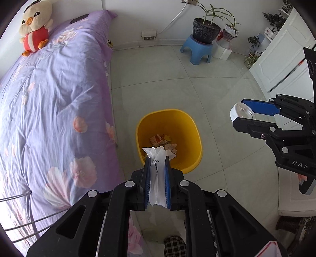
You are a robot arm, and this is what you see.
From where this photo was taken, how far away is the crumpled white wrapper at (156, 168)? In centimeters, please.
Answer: about 10.9 centimeters
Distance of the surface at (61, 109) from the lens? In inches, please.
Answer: about 10.6 inches
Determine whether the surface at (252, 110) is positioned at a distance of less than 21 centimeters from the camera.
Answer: yes
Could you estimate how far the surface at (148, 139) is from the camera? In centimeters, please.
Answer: about 58.8 centimeters
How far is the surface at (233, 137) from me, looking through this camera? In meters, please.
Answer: about 0.824 meters
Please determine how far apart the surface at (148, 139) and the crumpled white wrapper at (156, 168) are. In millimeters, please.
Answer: about 481 millimeters
